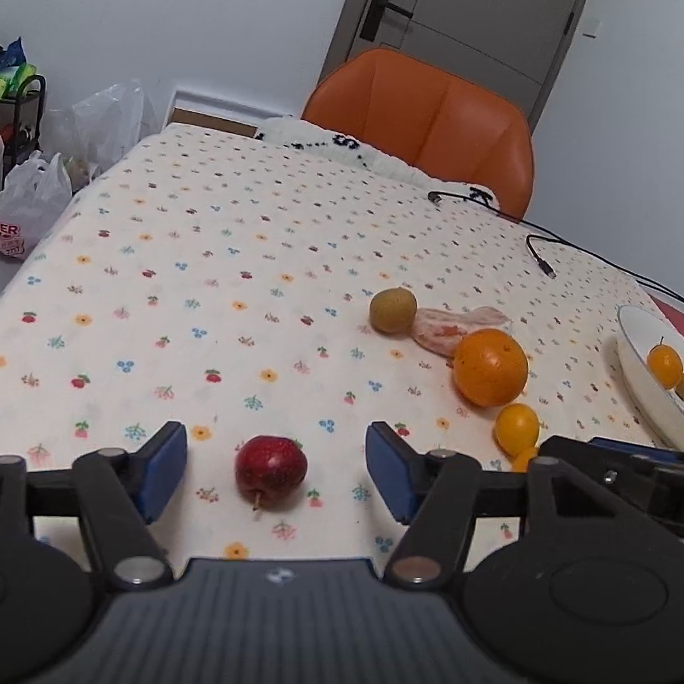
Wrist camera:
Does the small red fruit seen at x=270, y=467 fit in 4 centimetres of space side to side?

yep

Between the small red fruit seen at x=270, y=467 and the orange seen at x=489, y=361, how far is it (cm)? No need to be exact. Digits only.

13

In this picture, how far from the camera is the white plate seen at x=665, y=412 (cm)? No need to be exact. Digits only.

24

